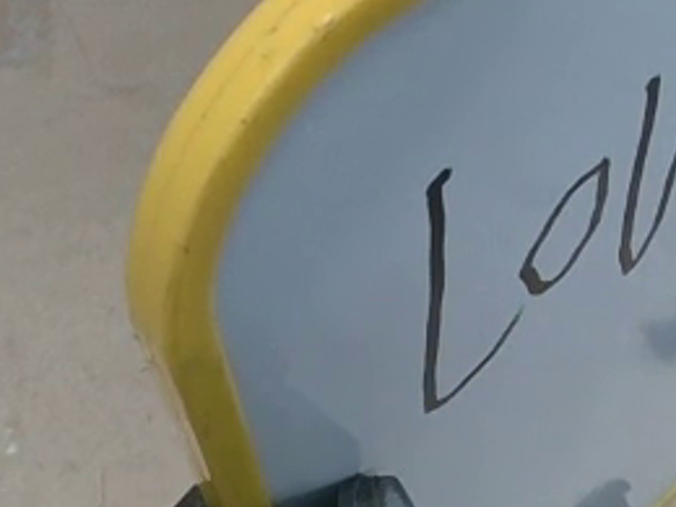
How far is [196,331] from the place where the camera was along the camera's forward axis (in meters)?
0.094

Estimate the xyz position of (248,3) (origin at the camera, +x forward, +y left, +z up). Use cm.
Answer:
(39.5, 3.1, 8.6)

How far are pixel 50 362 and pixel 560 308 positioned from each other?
0.219 meters

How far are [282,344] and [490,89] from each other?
3.1 centimetres

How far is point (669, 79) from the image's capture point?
0.443 feet

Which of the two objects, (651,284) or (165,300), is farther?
(651,284)

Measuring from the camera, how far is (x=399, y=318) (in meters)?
0.121

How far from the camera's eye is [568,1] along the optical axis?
106 millimetres

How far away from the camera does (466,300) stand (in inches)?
5.19

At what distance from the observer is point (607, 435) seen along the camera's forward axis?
0.745 feet

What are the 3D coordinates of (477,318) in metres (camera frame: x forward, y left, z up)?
(0.137, -0.017, -0.008)

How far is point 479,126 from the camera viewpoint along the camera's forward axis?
4.27 inches

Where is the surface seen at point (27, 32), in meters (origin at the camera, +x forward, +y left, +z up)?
(0.374, 0.102, 0.072)

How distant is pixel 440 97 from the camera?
0.100 m

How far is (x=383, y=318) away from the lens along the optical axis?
11.8 centimetres

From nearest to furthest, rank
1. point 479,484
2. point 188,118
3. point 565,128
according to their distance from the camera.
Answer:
point 188,118 < point 565,128 < point 479,484

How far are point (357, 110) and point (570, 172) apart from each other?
0.046 m

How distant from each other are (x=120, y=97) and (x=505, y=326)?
25.4 cm

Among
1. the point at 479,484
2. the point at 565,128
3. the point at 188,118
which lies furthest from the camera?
the point at 479,484

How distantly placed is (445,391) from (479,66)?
54mm

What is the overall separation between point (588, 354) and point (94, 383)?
0.198m

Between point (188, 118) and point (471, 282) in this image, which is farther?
point (471, 282)
